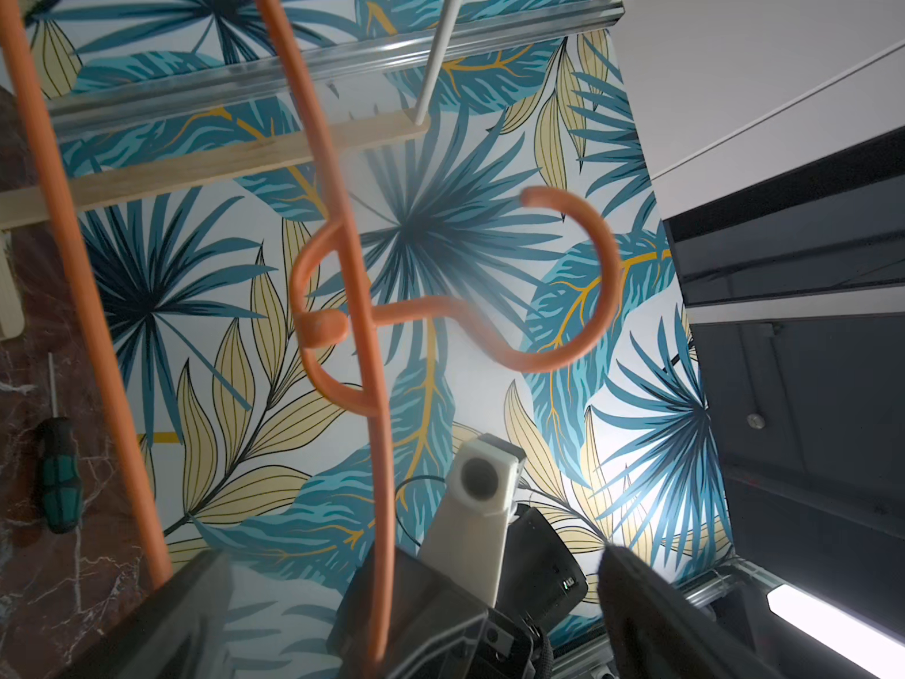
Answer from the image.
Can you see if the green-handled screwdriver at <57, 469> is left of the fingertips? Yes.
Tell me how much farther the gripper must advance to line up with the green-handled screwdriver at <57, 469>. 20.9 cm.
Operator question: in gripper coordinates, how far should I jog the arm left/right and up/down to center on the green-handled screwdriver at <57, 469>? Left 32.9 cm, down 17.1 cm.
